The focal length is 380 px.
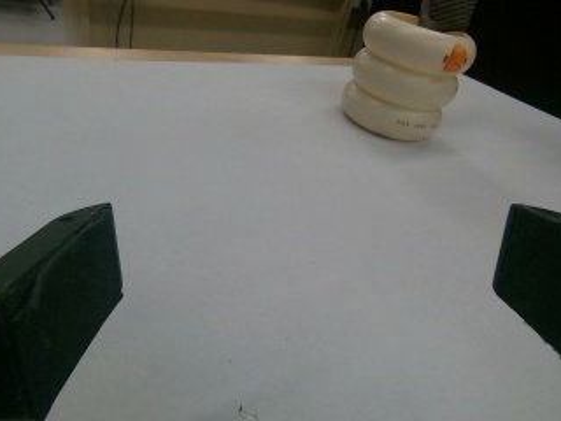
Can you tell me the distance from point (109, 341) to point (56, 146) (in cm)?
15.3

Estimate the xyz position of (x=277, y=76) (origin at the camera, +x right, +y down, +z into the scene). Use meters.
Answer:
(-0.004, -0.161, 0.458)

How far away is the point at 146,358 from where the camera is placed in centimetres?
14.6

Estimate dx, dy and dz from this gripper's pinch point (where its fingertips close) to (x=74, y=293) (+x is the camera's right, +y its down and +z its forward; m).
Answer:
(-0.046, 0.014, -0.039)

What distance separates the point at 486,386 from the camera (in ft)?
0.568

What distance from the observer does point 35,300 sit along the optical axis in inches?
2.43

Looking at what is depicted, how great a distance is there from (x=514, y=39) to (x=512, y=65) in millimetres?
57

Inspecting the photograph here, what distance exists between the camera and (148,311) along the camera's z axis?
162 millimetres

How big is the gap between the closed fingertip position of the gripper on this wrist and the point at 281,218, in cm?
12.4

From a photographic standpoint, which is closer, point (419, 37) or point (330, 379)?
point (330, 379)

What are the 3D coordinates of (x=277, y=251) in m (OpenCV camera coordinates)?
(-0.002, 0.023, 0.211)

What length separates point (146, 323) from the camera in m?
0.158

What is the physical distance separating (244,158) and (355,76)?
6.36 inches

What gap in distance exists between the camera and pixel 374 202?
27.7 cm

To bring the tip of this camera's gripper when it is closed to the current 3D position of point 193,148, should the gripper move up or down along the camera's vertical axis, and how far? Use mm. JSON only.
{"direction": "up", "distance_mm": 48}

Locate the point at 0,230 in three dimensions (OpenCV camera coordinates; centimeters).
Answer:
(-13.4, 1.0, 17.7)

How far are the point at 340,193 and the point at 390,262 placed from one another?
6.8 cm

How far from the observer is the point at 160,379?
5.54 inches

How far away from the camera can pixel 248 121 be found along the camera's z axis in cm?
33.6

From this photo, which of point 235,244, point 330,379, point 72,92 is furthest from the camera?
point 72,92

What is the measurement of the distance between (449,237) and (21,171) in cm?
27.2

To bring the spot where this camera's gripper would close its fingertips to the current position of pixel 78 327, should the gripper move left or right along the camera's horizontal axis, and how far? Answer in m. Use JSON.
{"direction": "left", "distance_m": 0.046}

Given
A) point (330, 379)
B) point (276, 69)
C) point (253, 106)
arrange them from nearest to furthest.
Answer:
1. point (330, 379)
2. point (253, 106)
3. point (276, 69)

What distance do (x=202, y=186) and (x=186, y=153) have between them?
0.042 m

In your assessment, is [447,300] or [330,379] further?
[447,300]

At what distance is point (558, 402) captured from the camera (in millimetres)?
176
